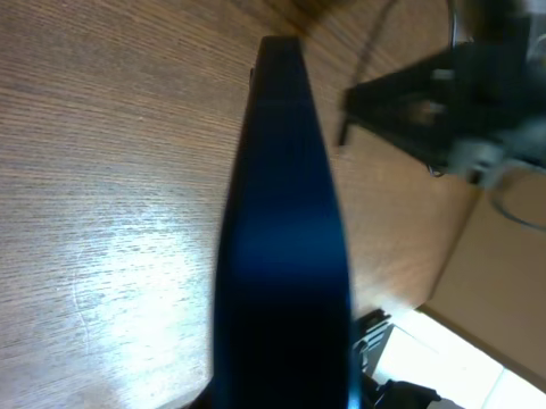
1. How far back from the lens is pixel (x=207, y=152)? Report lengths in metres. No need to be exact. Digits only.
0.23
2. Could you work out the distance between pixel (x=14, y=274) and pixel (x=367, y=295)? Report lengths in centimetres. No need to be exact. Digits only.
48
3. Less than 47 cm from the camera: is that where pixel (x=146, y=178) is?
Yes.
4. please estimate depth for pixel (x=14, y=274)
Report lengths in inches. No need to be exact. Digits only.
7
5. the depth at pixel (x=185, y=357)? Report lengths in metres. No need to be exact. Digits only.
0.30
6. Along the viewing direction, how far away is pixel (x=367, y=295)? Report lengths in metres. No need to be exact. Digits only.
0.56
